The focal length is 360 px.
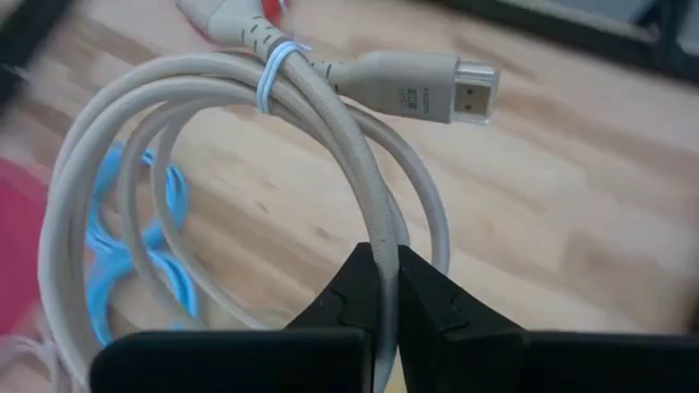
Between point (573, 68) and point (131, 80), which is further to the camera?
point (573, 68)

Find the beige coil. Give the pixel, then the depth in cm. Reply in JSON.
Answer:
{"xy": [381, 234], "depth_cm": 9.0}

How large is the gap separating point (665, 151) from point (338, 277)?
408mm

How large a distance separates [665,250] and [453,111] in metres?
0.347

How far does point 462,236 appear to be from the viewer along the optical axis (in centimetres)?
35.5

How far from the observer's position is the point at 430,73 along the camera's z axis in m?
0.093

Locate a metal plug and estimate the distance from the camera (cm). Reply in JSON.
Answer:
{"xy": [472, 92], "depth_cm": 9.5}

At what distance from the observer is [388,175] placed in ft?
1.260

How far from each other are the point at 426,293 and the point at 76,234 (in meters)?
0.126

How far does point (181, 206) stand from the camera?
414mm

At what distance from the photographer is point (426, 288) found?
0.074 m

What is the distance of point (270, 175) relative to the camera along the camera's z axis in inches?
16.07

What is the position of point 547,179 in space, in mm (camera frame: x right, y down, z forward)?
(199, -19, 353)

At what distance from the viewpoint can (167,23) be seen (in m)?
0.494

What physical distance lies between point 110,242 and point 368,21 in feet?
1.320

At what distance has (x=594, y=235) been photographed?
1.093ft

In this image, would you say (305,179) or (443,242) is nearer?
(443,242)

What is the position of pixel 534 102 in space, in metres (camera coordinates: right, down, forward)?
(0.197, -0.103, 0.374)

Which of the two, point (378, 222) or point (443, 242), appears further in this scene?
point (443, 242)
